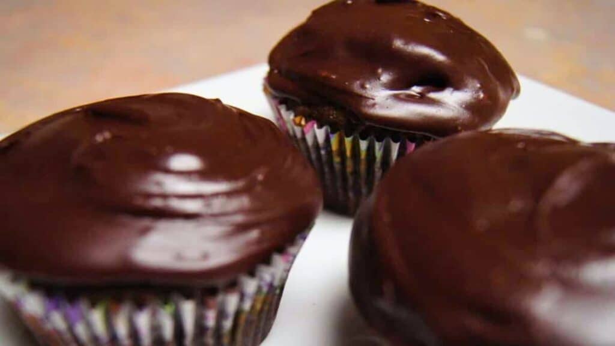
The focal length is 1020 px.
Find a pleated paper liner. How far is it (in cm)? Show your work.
Location: (344, 156)
Edges: (278, 125), (385, 171)
Apparent size = sqrt((385 - 278)^2 + (171 - 125)^2) = 116 px
Real size ≈ 3.2 cm
Depth = focal length * real size / apparent size = 1020 * 3.2 / 116 = 28.1 cm
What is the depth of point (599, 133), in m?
0.31
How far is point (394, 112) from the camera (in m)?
0.26
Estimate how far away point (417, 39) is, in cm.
27.1
